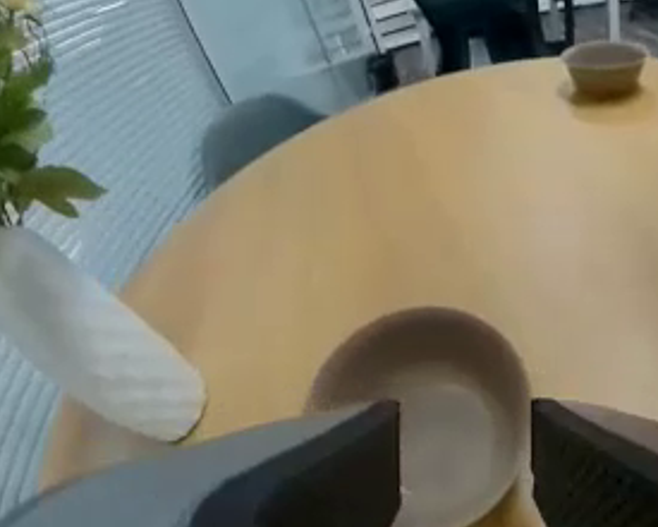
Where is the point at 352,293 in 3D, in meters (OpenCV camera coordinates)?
(0.019, 0.025, 0.308)

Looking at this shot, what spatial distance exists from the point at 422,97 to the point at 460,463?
0.561 m

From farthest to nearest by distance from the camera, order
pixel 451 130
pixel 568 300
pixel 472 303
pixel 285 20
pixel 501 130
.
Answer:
pixel 285 20 → pixel 451 130 → pixel 501 130 → pixel 472 303 → pixel 568 300

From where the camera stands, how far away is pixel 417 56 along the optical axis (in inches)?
126.51

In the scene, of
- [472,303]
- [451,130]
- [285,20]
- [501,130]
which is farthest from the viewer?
[285,20]

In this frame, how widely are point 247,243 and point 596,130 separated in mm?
429

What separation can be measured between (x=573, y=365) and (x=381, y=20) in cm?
429.0

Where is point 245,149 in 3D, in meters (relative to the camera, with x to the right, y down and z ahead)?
(-0.214, -0.273, 0.900)

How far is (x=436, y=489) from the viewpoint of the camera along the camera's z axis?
16.7 cm

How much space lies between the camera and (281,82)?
137.6 cm

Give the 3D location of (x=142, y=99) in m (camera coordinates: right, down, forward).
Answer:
(-0.428, -0.340, 0.767)

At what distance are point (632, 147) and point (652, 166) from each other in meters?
0.040

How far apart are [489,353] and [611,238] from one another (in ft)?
0.480

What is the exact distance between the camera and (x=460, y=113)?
46.0cm

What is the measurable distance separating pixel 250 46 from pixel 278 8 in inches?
17.16

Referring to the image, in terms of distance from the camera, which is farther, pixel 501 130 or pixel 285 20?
pixel 285 20

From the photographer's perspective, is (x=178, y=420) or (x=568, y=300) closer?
(x=568, y=300)

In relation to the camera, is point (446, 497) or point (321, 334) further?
point (321, 334)

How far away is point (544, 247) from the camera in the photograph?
0.241m

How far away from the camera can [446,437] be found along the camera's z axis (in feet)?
0.599

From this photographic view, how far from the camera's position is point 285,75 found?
1419 millimetres

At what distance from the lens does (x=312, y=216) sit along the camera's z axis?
0.427m

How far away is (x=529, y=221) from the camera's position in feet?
0.875
